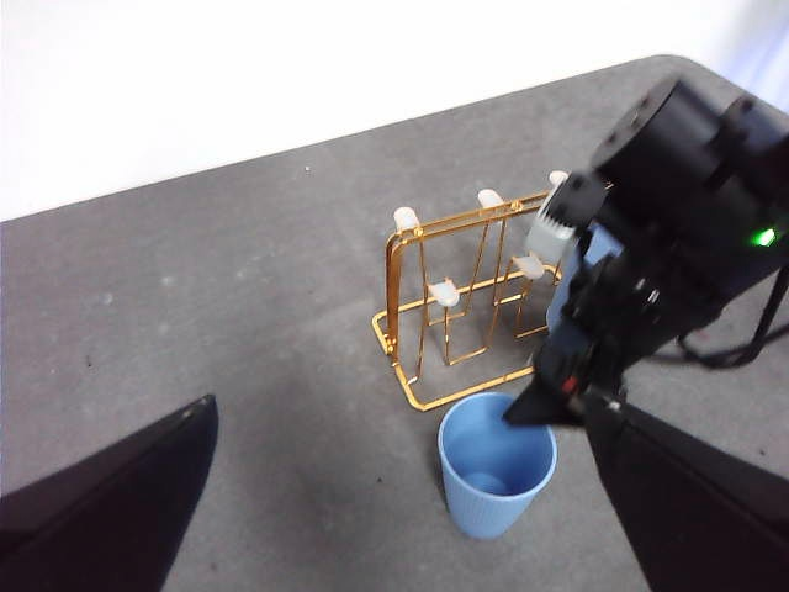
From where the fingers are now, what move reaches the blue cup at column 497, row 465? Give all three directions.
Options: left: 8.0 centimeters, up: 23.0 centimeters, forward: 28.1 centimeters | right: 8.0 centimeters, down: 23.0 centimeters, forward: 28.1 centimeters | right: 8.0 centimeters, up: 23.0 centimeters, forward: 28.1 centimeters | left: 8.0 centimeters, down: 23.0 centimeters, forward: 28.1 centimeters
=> right: 8.0 centimeters, down: 23.0 centimeters, forward: 28.1 centimeters
